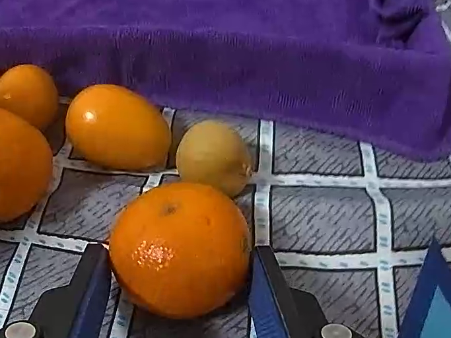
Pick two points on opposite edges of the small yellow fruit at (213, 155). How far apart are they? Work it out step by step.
Actual size ≈ 2.6 cm
Edge pixels: (179, 143), (251, 168)
Apparent size = √((251 - 179)² + (168 - 143)²) = 76 px
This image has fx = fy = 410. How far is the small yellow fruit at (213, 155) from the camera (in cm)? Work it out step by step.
Distance from the camera = focal length × actual size / apparent size = 410 × 2.6 / 76 = 14.0 cm
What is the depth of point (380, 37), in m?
0.187
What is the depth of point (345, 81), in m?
0.150
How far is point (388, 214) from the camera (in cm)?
12.6
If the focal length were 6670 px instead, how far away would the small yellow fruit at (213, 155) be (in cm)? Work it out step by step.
Distance from the camera = focal length × actual size / apparent size = 6670 × 2.6 / 76 = 228.2 cm
